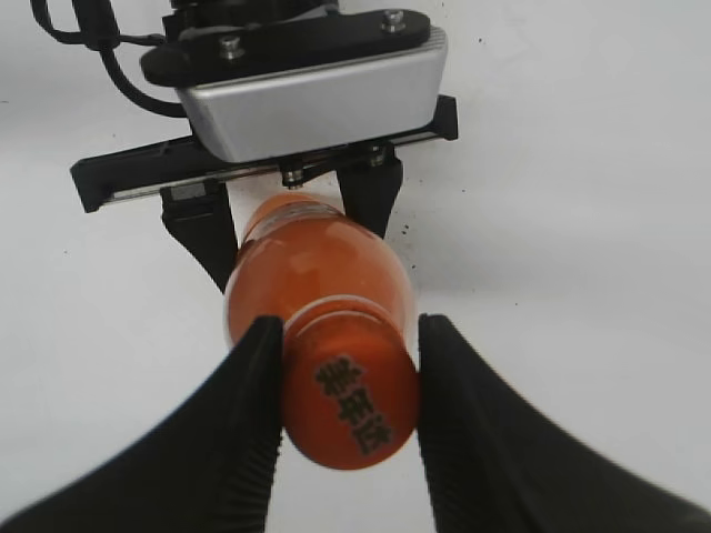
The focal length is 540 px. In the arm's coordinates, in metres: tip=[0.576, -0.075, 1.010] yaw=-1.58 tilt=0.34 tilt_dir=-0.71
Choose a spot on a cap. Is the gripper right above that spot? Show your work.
Cap: at (349, 405)
Going straight down, the gripper lands at: (352, 360)
Error right in the picture ≈ -0.003 m
Error up in the picture ≈ -0.004 m
Picture right, in the arm's axes = (cos(yaw), sin(yaw)) = (cos(-1.58), sin(-1.58)) = (-0.009, -1.000)
Picture up, in the arm's axes = (-sin(yaw), cos(yaw)) = (1.000, -0.009)
Move = error right × picture right + error up × picture up = -0.003 × (-0.009, -1.000) + (-0.004) × (1.000, -0.009) = (-0.004, 0.003) m
Goal = tip + move = (0.576, -0.075) + (-0.004, 0.003) = (0.572, -0.072) m
Length of the move = √((-0.004)² + 0.003²) = 0.005 m
Lined up (within 0.02 m)? 0.005 < 0.02, so yes
